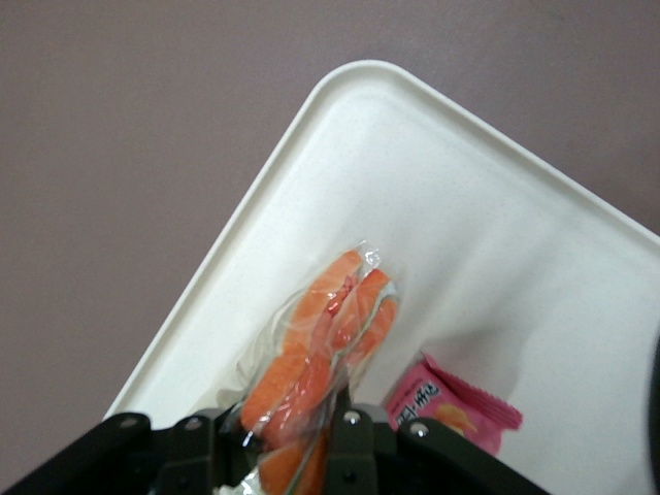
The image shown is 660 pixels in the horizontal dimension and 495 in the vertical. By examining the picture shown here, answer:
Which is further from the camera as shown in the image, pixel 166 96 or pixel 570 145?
pixel 166 96

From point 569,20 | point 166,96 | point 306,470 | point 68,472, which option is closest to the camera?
point 68,472

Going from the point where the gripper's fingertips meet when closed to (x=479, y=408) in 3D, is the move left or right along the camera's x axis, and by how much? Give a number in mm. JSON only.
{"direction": "right", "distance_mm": 73}

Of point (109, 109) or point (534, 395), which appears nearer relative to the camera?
point (534, 395)

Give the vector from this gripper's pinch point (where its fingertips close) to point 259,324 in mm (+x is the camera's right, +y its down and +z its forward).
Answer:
(-33, -10, 70)

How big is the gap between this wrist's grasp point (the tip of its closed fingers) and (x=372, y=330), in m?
0.033

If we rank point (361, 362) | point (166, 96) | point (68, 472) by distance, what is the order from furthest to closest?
1. point (166, 96)
2. point (361, 362)
3. point (68, 472)

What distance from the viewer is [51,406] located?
0.248 meters

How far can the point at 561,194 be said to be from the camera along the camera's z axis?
20.0 cm

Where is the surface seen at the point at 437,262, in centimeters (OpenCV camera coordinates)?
(5.5, 0.8, 21.0)

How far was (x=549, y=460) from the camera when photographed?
208 millimetres

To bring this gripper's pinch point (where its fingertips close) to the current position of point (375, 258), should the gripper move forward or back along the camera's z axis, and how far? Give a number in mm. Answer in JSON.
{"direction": "forward", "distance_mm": 59}

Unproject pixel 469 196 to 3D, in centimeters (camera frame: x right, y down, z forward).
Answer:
(7.0, -2.7, 20.6)

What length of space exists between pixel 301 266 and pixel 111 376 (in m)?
0.139

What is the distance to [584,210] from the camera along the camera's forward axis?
19.9 centimetres

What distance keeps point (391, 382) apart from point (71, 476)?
0.159m

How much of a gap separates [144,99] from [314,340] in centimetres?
18.2

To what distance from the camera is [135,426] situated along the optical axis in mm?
103

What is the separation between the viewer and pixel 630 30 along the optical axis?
19.4cm

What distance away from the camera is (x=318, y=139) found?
21.5 centimetres

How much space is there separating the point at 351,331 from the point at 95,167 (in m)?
0.189

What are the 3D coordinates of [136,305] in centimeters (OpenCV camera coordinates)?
(-11.9, 3.5, 23.7)

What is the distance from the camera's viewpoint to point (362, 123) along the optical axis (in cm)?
21.1

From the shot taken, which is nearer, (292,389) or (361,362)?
(292,389)

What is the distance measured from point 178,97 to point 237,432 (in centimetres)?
19.3

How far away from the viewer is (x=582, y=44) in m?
0.197

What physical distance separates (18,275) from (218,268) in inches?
5.27
